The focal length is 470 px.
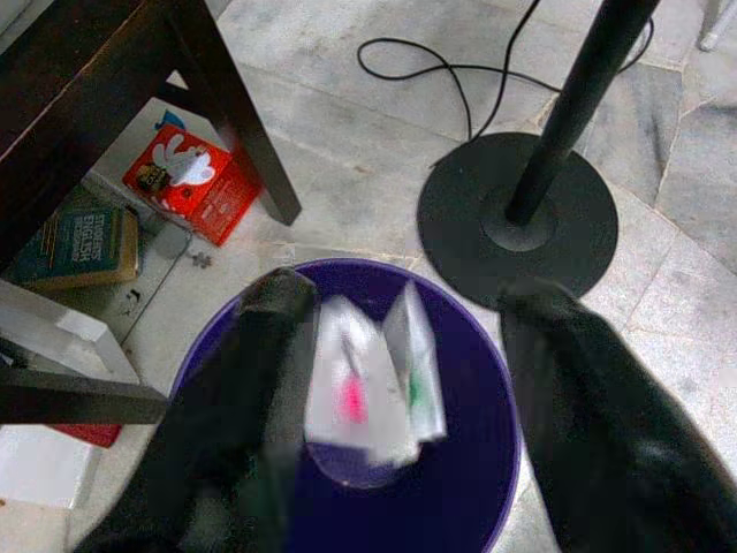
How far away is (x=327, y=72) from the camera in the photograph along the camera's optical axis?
80.8 centimetres

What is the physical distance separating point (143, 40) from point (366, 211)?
436mm

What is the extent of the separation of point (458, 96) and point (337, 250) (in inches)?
13.10

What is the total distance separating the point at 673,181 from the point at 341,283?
1.943 feet

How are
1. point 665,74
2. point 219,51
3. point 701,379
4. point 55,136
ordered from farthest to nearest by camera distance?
1. point 665,74
2. point 701,379
3. point 219,51
4. point 55,136

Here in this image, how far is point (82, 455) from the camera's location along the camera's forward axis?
2.063 feet

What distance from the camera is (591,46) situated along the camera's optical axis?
0.393 metres

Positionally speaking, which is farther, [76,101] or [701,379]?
[701,379]

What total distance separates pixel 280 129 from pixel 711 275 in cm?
69.5

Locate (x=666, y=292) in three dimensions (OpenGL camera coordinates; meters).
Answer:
(0.426, -0.028, -0.670)

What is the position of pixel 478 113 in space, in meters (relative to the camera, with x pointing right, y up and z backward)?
(0.180, 0.262, -0.769)

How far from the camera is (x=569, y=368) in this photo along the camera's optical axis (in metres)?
0.069

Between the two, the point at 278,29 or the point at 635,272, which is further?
the point at 278,29

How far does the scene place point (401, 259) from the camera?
706 millimetres

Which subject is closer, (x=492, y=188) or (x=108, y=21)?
(x=108, y=21)

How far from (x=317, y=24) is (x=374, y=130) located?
0.245 m

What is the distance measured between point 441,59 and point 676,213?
448mm

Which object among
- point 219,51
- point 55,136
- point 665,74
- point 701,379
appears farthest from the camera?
point 665,74

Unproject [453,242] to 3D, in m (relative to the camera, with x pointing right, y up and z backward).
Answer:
(0.123, 0.044, -0.689)

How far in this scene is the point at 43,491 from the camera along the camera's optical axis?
0.612 m

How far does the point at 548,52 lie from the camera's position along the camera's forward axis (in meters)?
0.795

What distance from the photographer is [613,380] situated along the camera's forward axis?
6.4 cm

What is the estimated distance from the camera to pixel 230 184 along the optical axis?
0.678 metres
